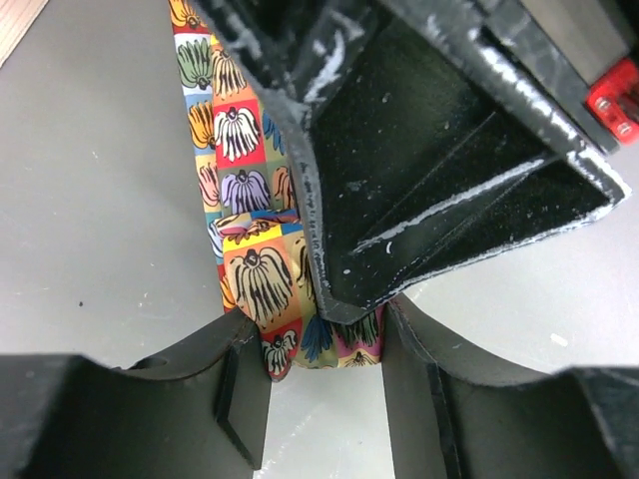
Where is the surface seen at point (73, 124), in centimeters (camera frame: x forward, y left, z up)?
(15.0, 9.8, 4.5)

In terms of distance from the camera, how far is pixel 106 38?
0.484 feet

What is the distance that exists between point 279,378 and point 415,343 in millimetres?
51

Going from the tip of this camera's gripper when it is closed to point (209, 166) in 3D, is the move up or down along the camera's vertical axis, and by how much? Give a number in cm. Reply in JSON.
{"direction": "up", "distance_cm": 4.8}

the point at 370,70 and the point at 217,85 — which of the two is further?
the point at 217,85

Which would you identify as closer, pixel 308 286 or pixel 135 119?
pixel 308 286

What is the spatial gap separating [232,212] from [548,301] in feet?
0.462

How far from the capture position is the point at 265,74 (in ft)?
0.151

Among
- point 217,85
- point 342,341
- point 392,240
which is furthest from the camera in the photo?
point 217,85

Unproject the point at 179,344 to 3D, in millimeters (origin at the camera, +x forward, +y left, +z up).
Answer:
(88, 33, -24)

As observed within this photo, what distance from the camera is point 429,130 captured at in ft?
0.229

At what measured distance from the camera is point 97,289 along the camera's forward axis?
0.158 metres

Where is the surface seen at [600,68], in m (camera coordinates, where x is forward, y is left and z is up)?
(0.060, -0.043, 0.027)

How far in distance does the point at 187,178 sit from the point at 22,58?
75 mm

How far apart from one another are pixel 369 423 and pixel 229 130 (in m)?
0.137

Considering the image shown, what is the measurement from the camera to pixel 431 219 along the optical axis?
0.086 meters

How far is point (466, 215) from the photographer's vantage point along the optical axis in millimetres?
90

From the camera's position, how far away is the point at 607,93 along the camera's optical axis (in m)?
0.063

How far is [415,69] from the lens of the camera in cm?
6.0

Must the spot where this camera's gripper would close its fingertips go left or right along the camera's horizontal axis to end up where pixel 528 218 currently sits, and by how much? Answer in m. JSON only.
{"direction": "right", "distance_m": 0.042}

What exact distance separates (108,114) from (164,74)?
2.7cm

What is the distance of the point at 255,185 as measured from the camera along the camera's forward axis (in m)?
0.148

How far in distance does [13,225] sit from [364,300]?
0.143 m

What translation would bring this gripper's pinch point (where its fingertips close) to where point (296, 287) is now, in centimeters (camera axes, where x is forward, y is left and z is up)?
(-4.2, 0.9, 0.6)

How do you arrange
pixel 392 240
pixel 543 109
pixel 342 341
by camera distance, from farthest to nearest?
pixel 342 341 > pixel 392 240 > pixel 543 109

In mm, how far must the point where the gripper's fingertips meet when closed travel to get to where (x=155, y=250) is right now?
72

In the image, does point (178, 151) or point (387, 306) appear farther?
point (178, 151)
